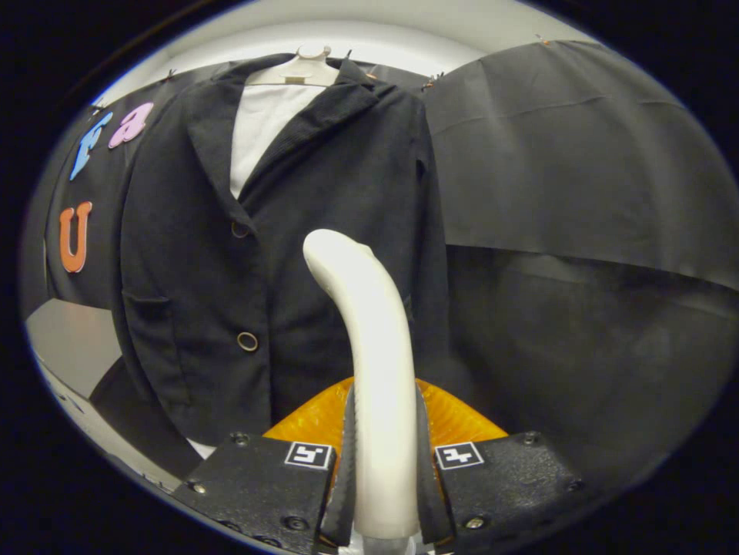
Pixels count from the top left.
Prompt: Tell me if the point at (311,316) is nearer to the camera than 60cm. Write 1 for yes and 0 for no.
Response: 1

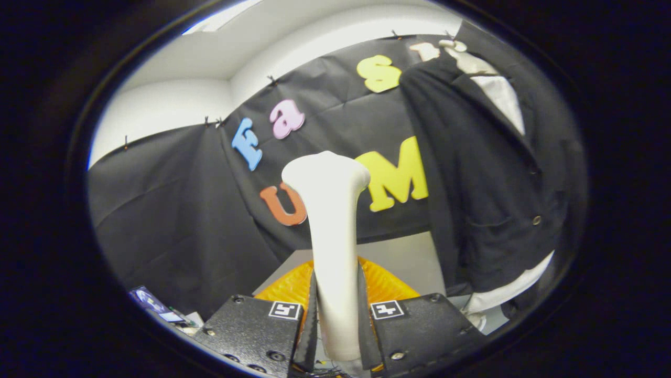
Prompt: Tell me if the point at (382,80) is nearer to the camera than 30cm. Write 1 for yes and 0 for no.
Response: 0

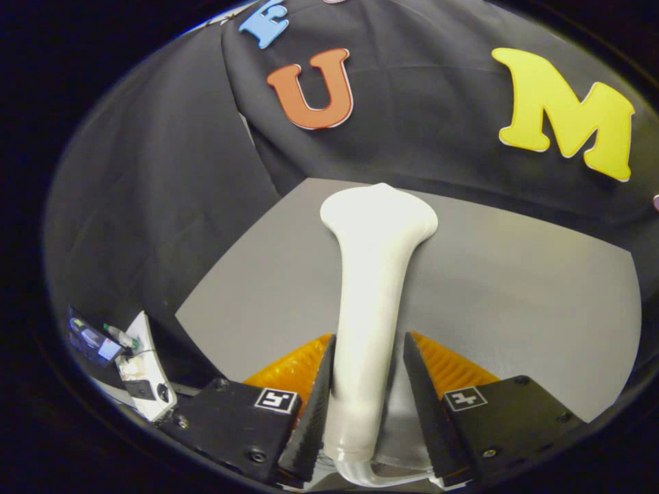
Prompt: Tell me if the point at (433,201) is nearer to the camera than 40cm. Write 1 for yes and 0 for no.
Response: 1

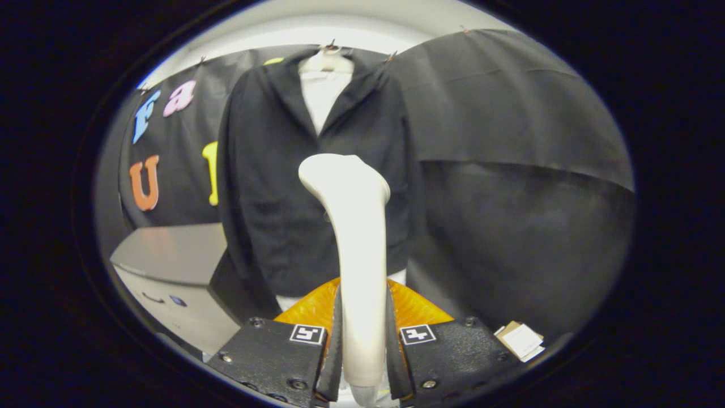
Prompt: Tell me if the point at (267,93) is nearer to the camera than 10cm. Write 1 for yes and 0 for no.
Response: 0

